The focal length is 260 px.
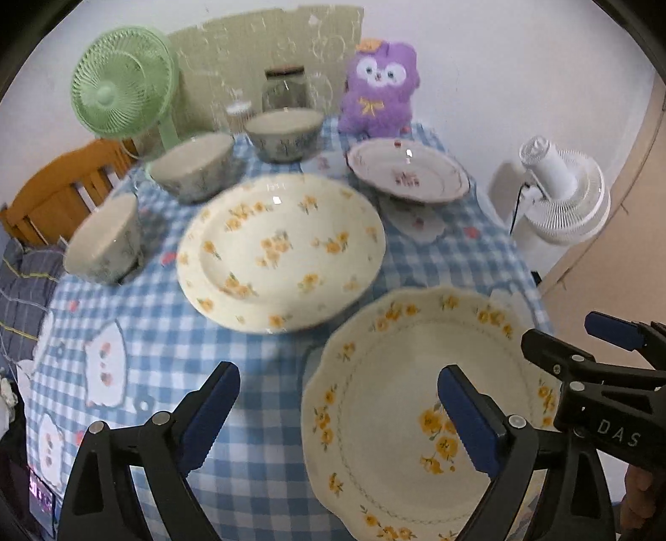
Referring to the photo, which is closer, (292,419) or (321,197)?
(292,419)

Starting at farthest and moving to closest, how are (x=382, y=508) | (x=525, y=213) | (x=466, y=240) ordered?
(x=525, y=213) > (x=466, y=240) > (x=382, y=508)

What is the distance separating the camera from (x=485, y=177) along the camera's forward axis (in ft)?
2.126

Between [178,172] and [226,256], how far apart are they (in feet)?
0.643

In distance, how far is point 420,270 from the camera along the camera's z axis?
0.846ft

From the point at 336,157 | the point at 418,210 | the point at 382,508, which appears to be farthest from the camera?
the point at 336,157

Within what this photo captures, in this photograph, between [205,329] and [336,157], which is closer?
[205,329]

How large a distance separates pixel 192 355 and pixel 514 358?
289 millimetres

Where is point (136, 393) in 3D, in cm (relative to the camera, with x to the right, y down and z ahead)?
(-18.7, 11.0, 17.3)

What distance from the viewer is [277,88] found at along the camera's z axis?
1.236ft

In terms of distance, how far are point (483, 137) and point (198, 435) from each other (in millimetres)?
774

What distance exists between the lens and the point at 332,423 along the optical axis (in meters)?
0.154

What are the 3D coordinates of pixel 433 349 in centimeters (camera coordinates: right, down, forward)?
(8.3, 6.3, 19.5)

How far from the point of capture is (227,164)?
0.308 meters

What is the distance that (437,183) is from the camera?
354 millimetres

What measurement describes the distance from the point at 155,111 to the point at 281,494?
504 millimetres

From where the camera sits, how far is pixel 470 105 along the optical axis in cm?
47.4

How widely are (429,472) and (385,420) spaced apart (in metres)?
0.057

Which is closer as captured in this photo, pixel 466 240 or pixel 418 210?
pixel 466 240

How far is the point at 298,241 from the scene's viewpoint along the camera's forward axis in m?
0.275

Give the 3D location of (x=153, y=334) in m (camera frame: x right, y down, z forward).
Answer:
(-0.182, 0.060, 0.211)

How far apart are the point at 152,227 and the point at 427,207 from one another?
1.272 feet

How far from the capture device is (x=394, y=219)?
1.008 ft
